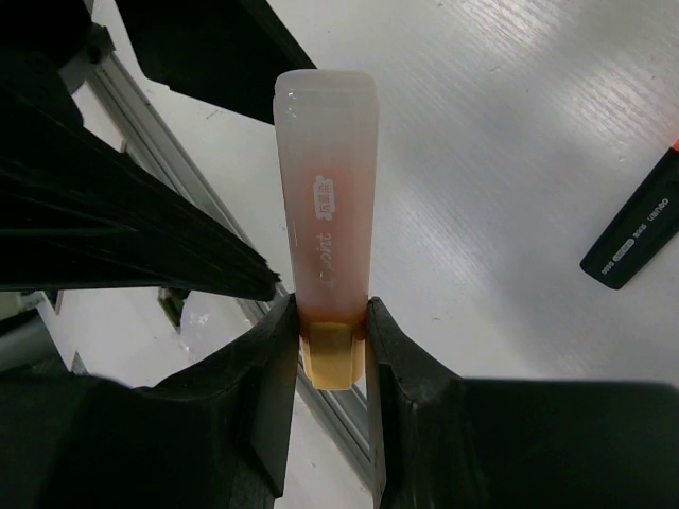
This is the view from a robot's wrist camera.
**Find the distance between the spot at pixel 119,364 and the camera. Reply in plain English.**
687 millimeters, roughly.

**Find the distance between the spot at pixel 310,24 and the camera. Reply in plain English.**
318 millimeters, roughly.

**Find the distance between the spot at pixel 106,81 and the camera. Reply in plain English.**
538 millimeters, roughly.

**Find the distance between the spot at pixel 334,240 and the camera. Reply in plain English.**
110 millimeters, roughly.

